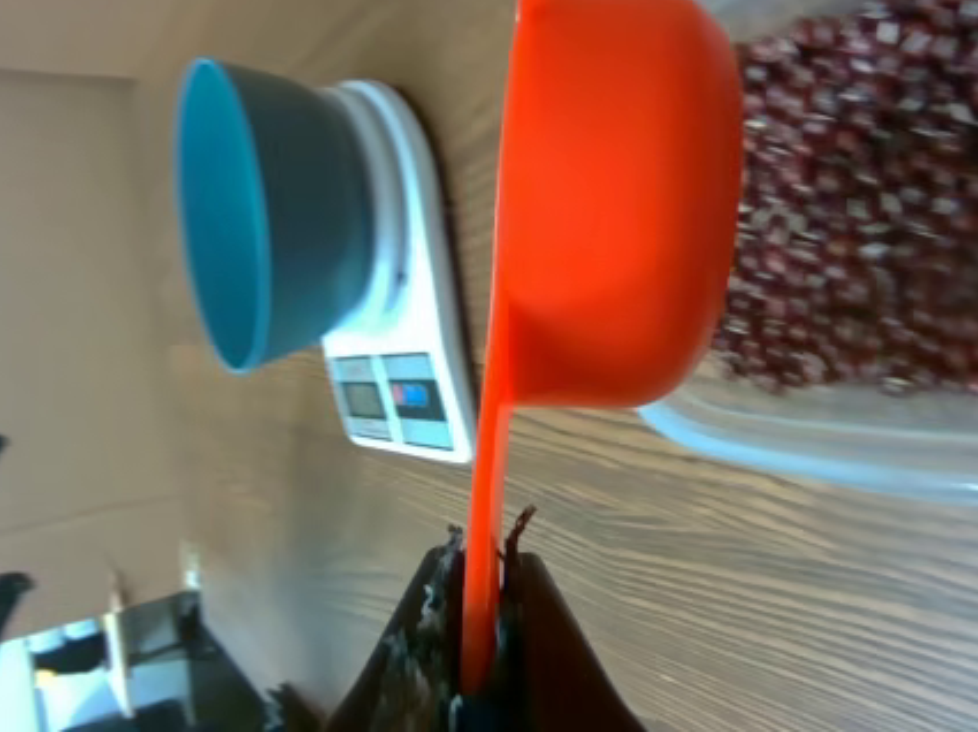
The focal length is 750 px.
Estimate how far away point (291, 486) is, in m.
0.687
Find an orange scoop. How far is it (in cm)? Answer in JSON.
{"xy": [624, 141], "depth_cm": 9.2}
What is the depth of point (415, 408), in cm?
42.3
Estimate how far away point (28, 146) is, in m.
1.015
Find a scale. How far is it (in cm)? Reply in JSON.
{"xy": [394, 348], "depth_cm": 42.6}
